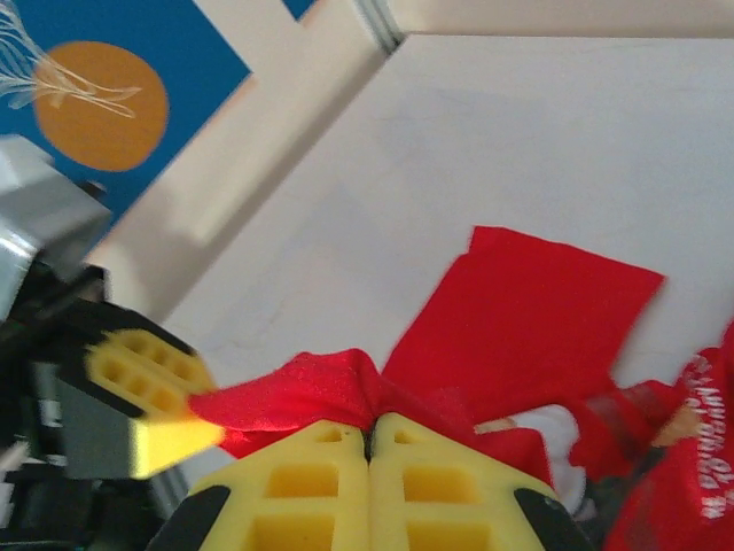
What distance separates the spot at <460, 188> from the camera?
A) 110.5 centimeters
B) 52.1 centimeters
B
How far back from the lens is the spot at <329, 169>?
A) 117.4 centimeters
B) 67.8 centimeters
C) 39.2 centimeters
B
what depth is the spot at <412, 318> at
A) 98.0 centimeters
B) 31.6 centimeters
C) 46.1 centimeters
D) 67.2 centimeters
C
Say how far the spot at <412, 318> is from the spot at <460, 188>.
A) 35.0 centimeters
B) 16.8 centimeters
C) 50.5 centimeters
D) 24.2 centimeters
B
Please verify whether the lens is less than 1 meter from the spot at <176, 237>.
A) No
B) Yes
B
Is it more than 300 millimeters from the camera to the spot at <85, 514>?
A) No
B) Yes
B
